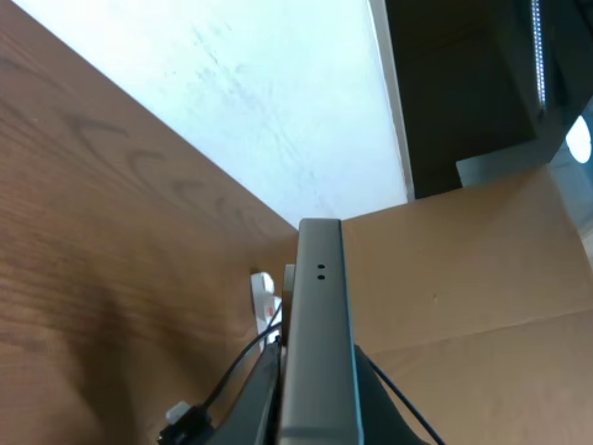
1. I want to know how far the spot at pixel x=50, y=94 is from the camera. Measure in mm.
454 millimeters.
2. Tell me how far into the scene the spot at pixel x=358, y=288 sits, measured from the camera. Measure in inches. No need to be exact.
46 inches.
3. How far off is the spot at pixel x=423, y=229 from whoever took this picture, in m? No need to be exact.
1.16 meters.
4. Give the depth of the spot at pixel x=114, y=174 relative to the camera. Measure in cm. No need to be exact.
52 centimeters.
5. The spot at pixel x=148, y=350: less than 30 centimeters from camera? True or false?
False.
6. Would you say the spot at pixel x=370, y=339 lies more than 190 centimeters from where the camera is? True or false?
False.
